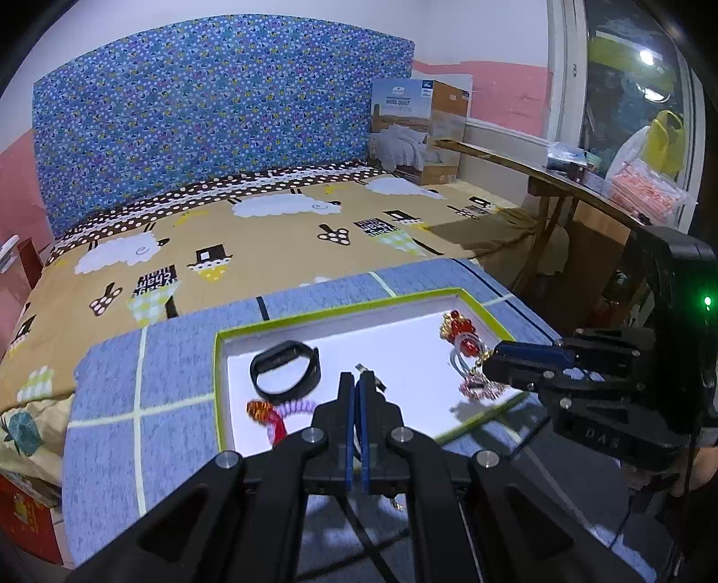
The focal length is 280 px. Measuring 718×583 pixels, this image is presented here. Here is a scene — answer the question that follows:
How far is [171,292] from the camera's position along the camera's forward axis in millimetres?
425

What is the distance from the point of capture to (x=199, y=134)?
2.779 ft

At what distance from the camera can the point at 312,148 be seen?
117.2cm

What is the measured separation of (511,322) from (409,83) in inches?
46.00

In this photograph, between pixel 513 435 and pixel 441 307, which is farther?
pixel 441 307

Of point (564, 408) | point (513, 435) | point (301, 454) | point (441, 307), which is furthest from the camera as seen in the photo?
point (441, 307)

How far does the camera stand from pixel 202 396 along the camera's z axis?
212 mm

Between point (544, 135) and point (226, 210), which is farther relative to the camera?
point (544, 135)

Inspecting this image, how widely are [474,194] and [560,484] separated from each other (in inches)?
47.51

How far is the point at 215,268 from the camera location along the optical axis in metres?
0.50

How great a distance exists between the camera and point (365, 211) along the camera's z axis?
2.598 feet

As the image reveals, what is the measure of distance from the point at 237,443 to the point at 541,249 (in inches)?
35.27

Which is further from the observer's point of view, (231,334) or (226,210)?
(226,210)

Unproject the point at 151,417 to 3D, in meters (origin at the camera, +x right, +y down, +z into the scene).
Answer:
(-0.184, 0.098, 0.183)

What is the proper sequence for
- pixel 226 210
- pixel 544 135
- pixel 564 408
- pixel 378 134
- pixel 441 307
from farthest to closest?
pixel 378 134, pixel 544 135, pixel 226 210, pixel 441 307, pixel 564 408

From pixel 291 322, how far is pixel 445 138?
47.79 inches

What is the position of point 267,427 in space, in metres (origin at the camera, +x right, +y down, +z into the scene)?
(-0.068, 0.092, 0.191)

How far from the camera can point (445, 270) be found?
40.3 cm

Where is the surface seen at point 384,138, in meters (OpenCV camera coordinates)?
(0.143, -0.838, 1.175)

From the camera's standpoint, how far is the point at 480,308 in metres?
0.29

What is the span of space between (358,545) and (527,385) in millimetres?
149

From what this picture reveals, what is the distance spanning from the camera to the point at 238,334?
242 mm

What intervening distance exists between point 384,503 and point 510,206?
123.8 centimetres
